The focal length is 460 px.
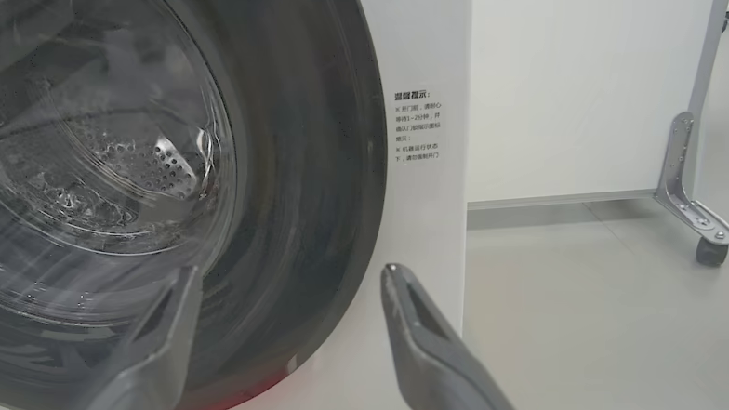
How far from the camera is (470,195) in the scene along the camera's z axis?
3.463ft

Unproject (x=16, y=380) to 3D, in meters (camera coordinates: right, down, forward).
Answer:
(-0.309, 0.154, 0.355)

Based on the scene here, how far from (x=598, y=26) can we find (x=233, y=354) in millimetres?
884

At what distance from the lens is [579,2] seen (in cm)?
90.0

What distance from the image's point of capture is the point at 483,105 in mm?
969

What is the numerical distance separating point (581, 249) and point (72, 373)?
96.9 centimetres

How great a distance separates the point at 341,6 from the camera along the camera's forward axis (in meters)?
0.271

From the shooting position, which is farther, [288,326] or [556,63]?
[556,63]

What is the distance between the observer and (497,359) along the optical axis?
73.6 cm

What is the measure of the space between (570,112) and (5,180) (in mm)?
949

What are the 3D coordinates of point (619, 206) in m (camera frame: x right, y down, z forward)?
(0.599, 0.009, 1.165)

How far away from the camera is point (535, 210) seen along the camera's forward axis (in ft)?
3.711

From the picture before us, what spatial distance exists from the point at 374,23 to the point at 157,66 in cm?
15.3

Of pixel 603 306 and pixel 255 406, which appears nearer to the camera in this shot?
pixel 255 406

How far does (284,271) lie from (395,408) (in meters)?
0.201

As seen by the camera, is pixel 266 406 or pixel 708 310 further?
pixel 708 310

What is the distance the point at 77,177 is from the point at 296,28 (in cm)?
23.7

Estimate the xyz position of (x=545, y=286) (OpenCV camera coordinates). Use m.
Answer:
(0.343, 0.157, 0.907)

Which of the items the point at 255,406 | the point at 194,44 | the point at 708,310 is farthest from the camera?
the point at 708,310

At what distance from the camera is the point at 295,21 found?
0.891ft

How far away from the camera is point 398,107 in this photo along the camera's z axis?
320 millimetres

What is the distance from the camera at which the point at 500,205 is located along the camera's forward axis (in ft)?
3.509

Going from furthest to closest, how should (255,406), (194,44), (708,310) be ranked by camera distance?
1. (708,310)
2. (255,406)
3. (194,44)
